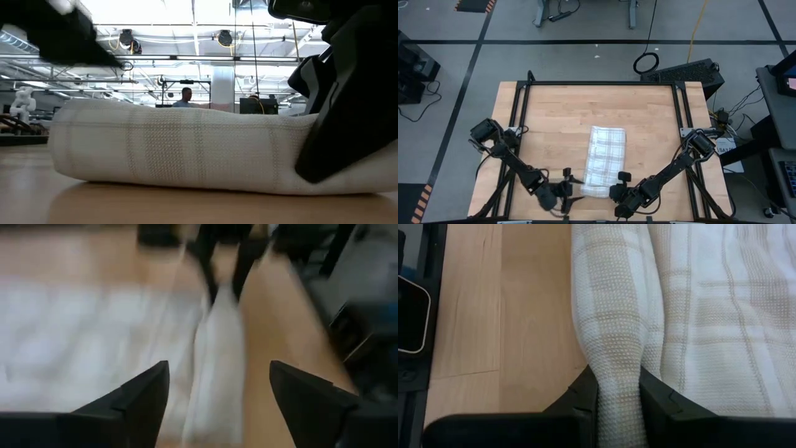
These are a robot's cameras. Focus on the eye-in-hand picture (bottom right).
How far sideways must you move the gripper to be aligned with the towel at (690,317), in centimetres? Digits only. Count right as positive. 4.2
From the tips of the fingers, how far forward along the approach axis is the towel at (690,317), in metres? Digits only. 0.015
